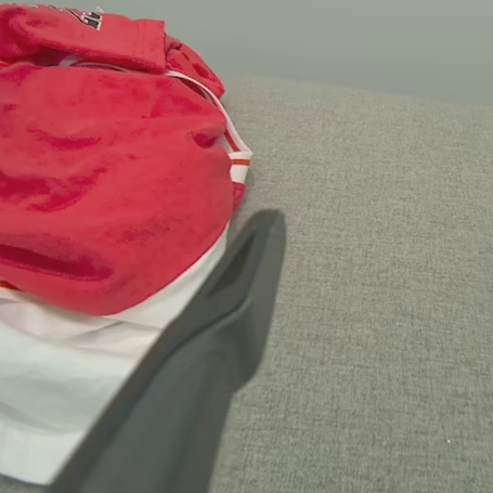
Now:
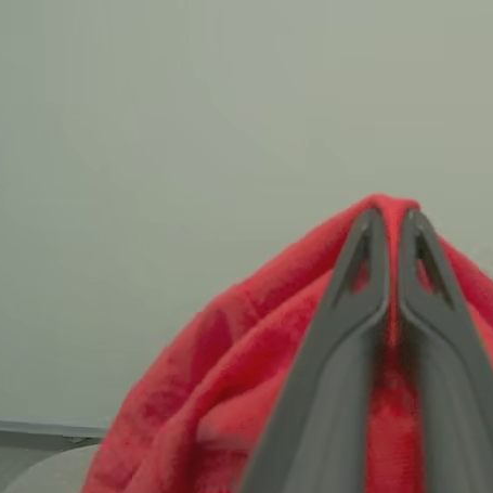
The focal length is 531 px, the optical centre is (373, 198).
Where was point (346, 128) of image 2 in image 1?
out of view
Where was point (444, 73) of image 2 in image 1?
out of view
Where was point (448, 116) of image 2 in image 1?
out of view
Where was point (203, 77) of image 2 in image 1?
out of view
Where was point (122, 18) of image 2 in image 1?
out of view
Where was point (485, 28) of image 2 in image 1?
out of view
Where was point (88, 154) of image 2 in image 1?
out of view
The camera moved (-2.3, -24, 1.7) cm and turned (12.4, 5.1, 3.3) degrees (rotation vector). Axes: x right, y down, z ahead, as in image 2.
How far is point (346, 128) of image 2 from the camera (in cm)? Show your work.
In image 1: out of view, so can't triangulate
Estimated depth ≈ 62.5 cm
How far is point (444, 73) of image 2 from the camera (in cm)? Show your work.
In image 1: out of view, so can't triangulate
Estimated depth ≈ 60.5 cm
